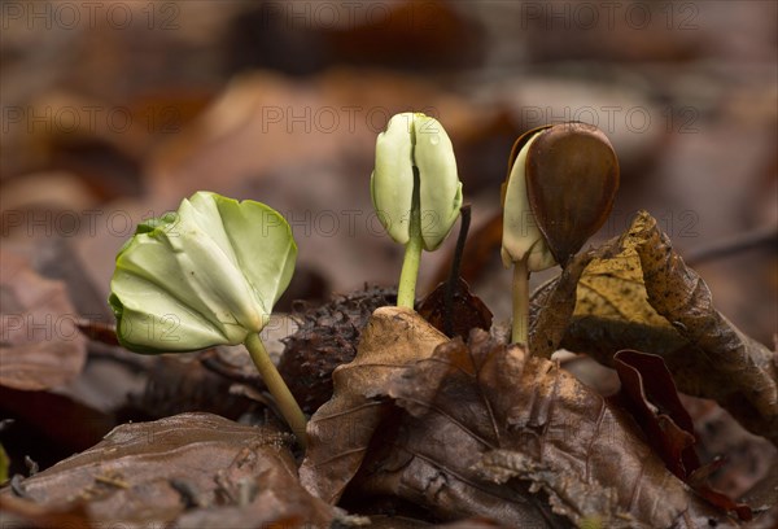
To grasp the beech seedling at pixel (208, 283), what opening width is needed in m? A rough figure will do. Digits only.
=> 0.02
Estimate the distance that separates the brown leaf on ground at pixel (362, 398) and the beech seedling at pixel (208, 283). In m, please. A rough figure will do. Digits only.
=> 0.02
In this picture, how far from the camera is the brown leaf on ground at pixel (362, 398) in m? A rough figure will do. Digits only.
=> 0.20
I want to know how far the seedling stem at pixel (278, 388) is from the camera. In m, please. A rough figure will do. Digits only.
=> 0.21
